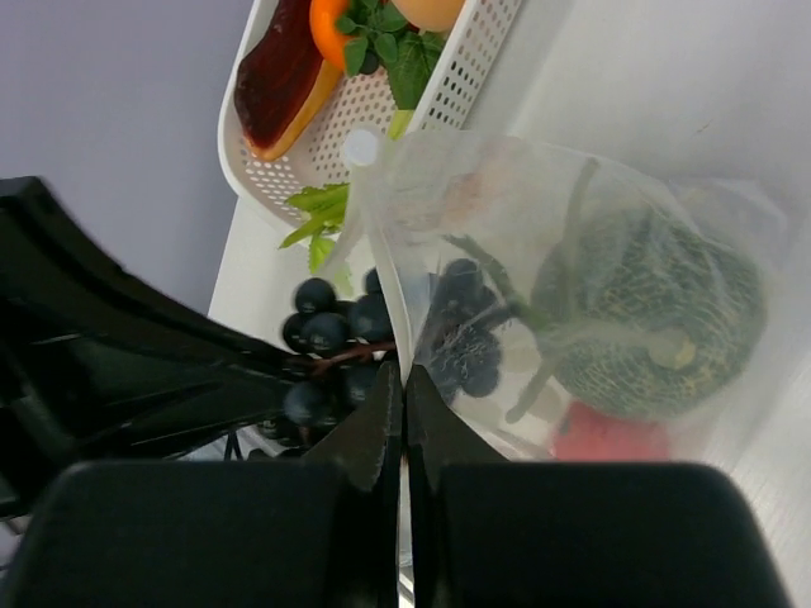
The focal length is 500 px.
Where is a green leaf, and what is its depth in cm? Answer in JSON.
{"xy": [356, 50], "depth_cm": 40.8}
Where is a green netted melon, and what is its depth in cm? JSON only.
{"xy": [649, 275], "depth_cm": 32.9}
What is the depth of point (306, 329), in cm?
19.2
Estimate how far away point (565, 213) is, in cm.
37.3
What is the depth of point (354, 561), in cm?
5.0
